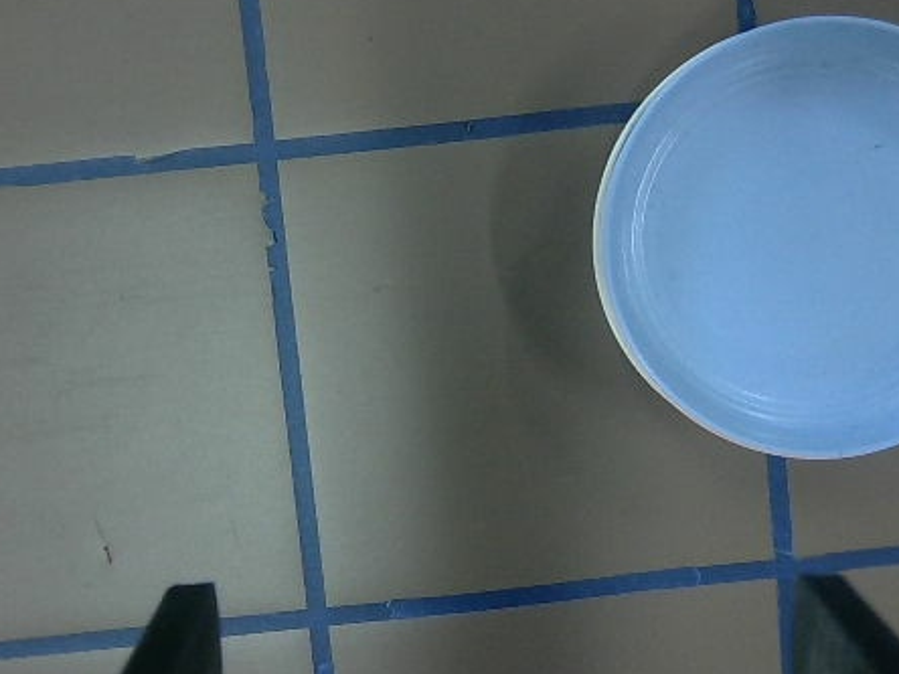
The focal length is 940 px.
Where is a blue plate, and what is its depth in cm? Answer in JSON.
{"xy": [819, 231], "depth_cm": 46.6}
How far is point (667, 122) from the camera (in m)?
0.450
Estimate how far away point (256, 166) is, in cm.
46.6
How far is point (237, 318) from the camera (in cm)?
47.1
